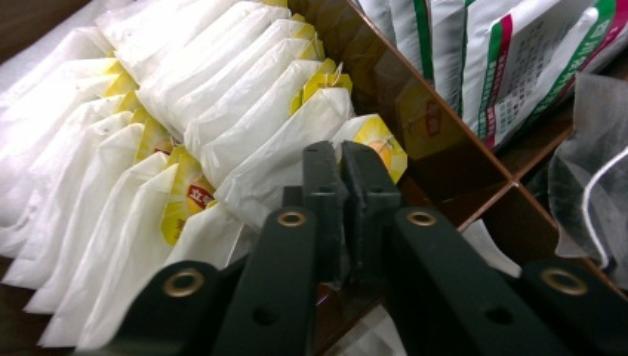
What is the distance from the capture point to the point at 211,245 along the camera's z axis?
0.324ft

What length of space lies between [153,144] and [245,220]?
40 millimetres

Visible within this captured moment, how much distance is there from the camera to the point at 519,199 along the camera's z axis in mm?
82

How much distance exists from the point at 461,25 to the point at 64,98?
0.392ft

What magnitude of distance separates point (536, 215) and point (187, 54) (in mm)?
110

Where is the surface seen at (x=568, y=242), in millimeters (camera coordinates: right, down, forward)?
(61, 16, 77)

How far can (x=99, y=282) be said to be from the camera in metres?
0.088

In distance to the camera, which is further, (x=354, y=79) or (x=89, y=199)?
(x=354, y=79)

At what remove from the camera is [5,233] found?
9.0 cm

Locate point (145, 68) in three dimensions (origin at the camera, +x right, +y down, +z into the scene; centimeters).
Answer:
(-5.2, -3.4, 9.9)

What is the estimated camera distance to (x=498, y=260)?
79 millimetres

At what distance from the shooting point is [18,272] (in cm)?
8.7

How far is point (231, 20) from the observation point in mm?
106

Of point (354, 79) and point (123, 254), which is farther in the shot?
point (354, 79)

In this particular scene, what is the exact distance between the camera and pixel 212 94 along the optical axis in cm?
9.9

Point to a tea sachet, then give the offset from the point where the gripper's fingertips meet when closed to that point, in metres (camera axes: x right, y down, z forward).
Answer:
[286, 159], offset (-0.019, -0.008, -0.009)
